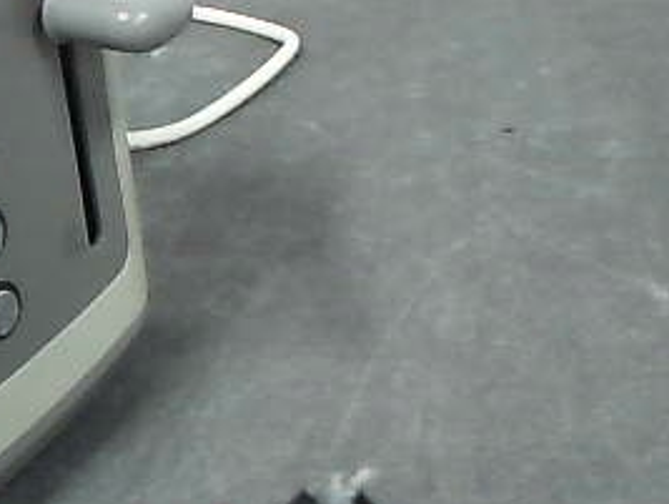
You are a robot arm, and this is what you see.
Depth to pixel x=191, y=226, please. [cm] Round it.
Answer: Maybe 43cm.
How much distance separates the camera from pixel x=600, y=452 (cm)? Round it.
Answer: That's 32cm.
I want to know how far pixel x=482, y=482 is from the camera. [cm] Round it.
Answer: 31cm, roughly.
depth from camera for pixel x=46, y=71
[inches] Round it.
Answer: Depth: 11in.
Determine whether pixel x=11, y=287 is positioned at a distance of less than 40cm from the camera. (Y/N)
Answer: Y
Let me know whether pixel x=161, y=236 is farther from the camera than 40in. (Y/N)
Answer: N
